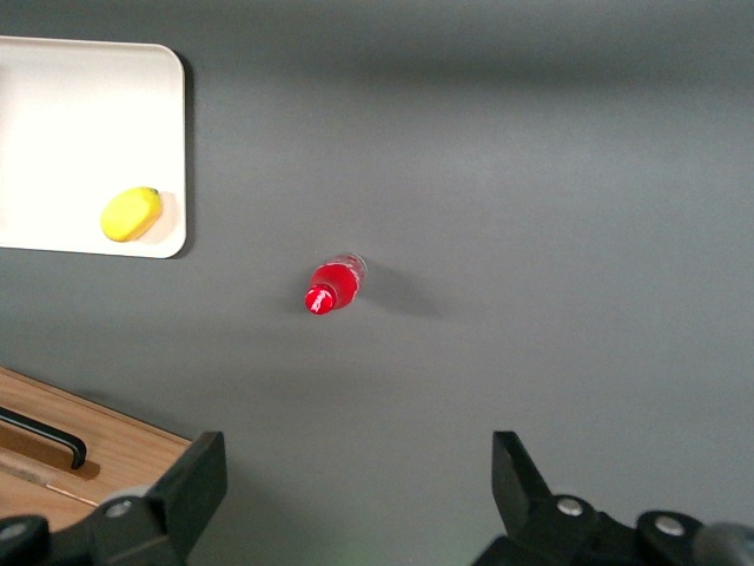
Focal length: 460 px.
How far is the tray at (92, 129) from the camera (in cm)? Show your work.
Physical size: about 26.7 cm
Edge pixels: (93, 41), (93, 252)
Size in the image = 252 - 41 = 211 px
Depth = focal length * physical size / size in the image = 460 * 26.7 / 211 = 58.2 cm
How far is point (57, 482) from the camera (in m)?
0.532
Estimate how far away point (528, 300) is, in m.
0.599
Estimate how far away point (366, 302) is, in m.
0.607
